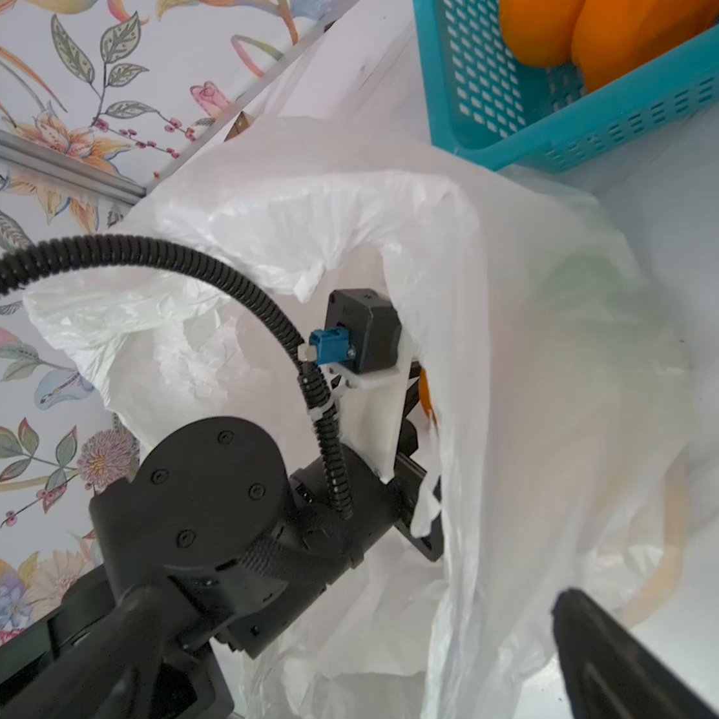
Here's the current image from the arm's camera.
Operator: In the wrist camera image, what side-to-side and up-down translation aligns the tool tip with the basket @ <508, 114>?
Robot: Right by 4.4in and up by 3.9in.
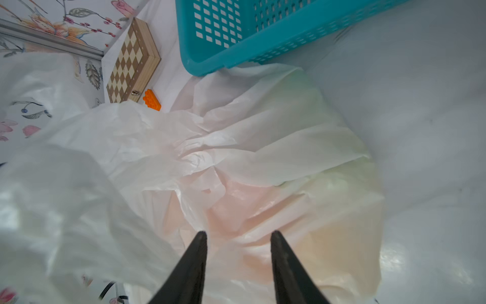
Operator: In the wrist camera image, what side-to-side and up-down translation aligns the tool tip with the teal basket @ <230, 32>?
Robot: Left by 0.2in and up by 4.4in.
